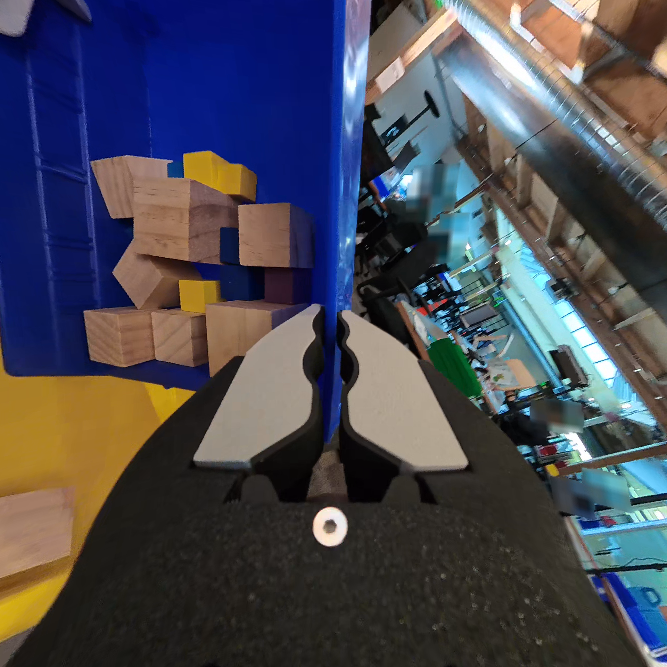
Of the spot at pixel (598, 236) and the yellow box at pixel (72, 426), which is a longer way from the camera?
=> The spot at pixel (598, 236) is further.
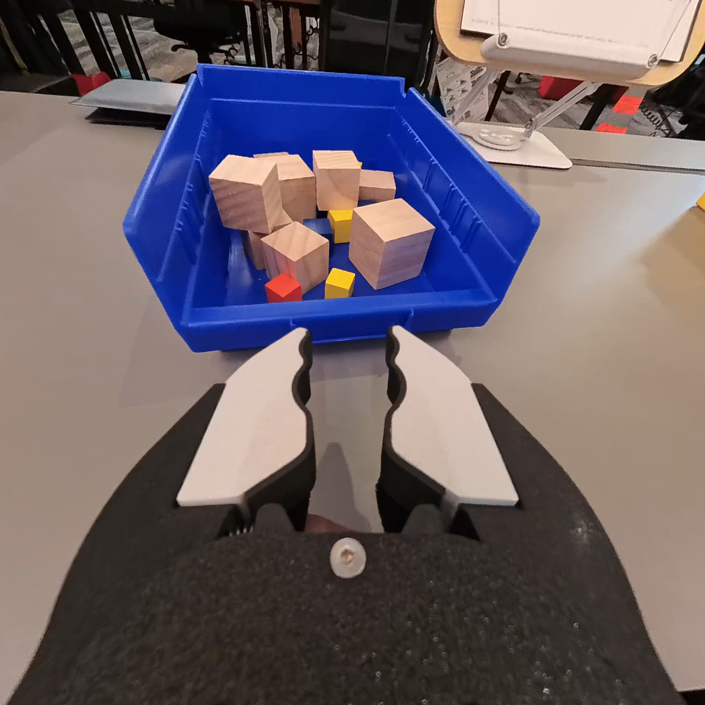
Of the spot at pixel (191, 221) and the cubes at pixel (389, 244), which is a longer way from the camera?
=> The cubes at pixel (389, 244) is further.
